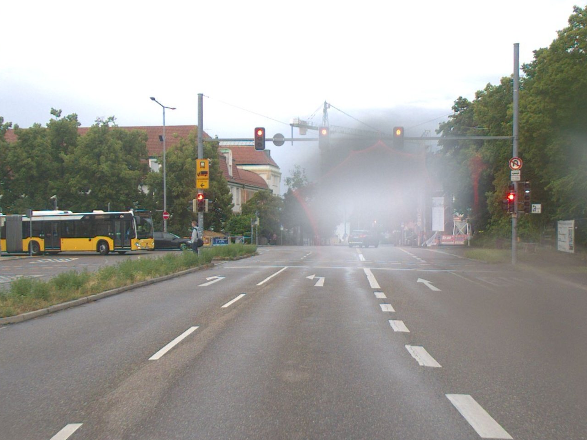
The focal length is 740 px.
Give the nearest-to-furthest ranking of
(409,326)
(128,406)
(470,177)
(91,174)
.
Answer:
(128,406)
(409,326)
(470,177)
(91,174)

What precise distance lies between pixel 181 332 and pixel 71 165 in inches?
2819

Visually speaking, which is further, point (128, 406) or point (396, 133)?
point (396, 133)

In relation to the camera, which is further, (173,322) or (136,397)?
(173,322)

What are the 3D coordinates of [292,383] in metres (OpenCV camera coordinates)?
(-0.01, 1.55, 7.32)

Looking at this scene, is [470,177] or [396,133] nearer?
[396,133]

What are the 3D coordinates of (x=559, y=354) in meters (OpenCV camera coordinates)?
(3.47, 1.67, 9.60)

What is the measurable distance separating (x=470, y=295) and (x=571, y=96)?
21.3 metres

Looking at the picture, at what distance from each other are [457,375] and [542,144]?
111 ft

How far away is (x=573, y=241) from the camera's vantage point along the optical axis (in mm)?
40865

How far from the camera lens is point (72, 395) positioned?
6.81m

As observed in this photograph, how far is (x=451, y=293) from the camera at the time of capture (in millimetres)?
18592

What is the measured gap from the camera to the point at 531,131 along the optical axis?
131 ft

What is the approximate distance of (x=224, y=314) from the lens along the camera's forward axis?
13305mm

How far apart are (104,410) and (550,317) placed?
10509 mm

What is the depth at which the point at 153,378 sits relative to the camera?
7.48m

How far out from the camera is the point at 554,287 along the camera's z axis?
21218mm

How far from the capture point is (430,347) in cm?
973

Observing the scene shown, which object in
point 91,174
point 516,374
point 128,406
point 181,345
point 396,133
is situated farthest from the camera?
point 91,174

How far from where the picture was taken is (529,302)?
16.9m

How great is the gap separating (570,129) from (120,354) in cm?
3112

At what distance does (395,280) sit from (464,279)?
9.35 feet

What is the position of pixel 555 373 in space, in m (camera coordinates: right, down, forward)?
(2.94, 1.64, 8.24)
